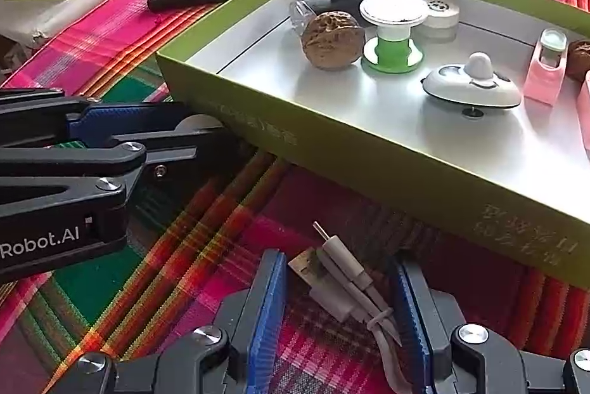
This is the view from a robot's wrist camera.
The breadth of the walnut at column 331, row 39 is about 0.030 meters.
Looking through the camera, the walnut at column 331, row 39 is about 0.183 meters away.
